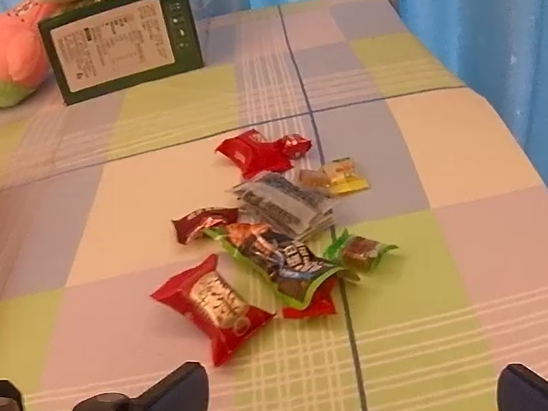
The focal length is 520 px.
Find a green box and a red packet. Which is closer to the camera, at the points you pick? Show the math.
Green box: at (124, 45), depth ≈ 57.6 cm
Red packet: at (216, 304), depth ≈ 30.2 cm
Compare the depths: 30.2 < 57.6
Answer: red packet
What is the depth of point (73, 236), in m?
0.411
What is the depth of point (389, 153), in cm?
44.6
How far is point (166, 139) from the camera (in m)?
0.502
